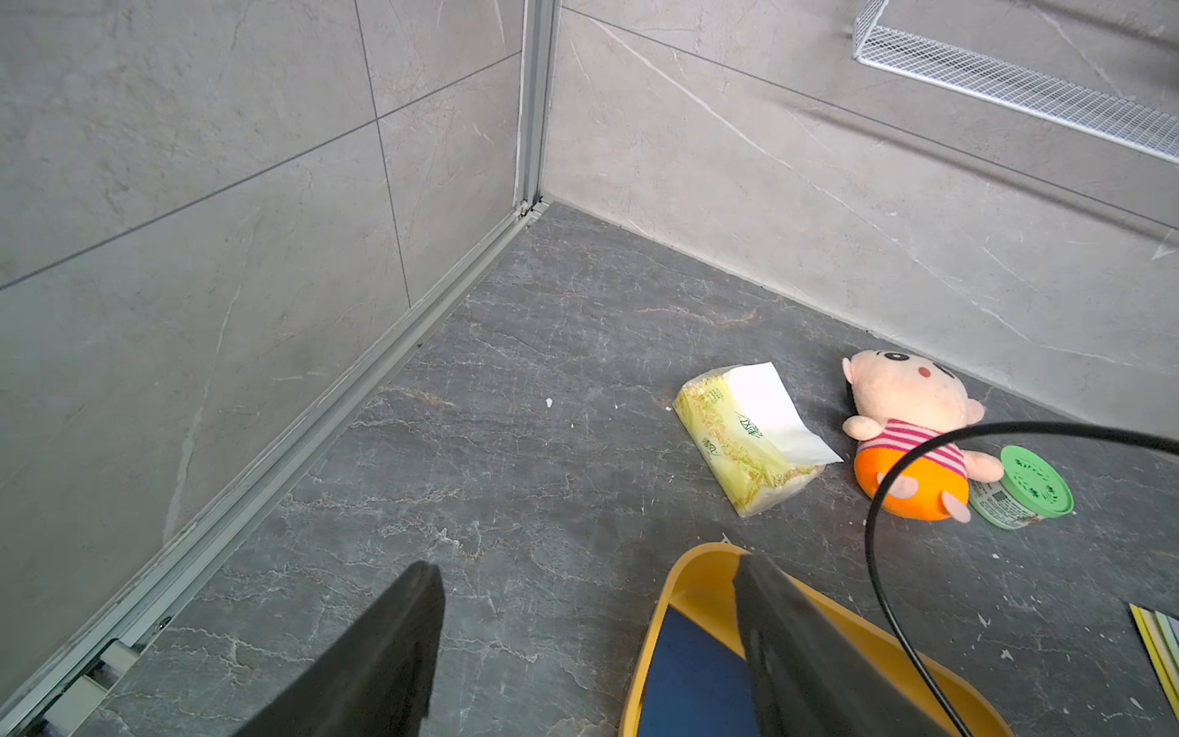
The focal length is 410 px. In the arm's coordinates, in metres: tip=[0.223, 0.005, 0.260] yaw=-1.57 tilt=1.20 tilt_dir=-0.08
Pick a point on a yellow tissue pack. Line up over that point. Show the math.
Yellow tissue pack: pixel (763, 454)
Where the gripper would land: (519, 690)
Error right in the image ≈ 0.201 m
Error up in the image ≈ 0.159 m
Image right, in the arm's axes = (cos(yaw), sin(yaw)) = (cos(-1.57), sin(-1.57)) = (0.001, -1.000)
Image up, in the arm's axes = (-sin(yaw), cos(yaw)) = (1.000, 0.001)
Move = error right × image right + error up × image up = 0.201 × (0.001, -1.000) + 0.159 × (1.000, 0.001) = (0.159, -0.201) m
Goal = tip + move = (0.223, 0.005) + (0.159, -0.201) = (0.382, -0.196) m
Distance to move = √(0.159² + (-0.201)²) = 0.256 m
Lined up before the move (within 0.02 m)? 0.256 ≥ 0.02, so no
